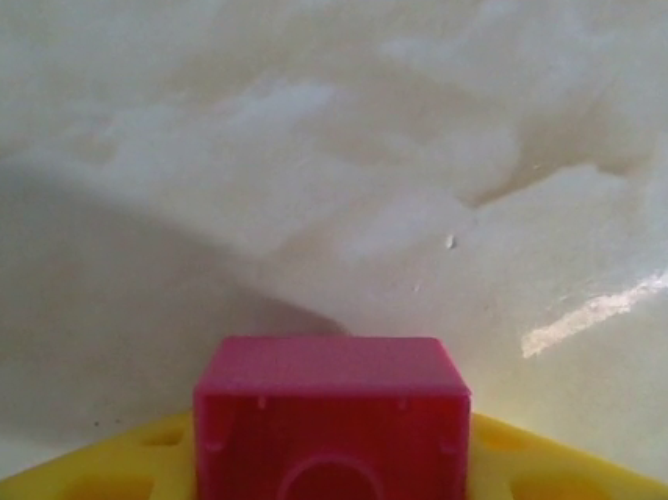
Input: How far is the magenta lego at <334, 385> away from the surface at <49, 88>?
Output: Around 6.1 cm, point to point.
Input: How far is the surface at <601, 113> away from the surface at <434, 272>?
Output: Around 3.5 cm, point to point.
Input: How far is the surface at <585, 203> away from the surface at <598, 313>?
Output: Around 1.7 cm, point to point.
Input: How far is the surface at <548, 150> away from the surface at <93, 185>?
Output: Around 6.9 cm, point to point.
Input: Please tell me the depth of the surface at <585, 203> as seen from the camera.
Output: The depth is 9.3 cm.
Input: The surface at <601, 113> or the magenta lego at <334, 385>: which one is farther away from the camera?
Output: That would be the surface at <601, 113>.
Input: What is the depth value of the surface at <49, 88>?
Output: Somewhere near 9.0 cm.
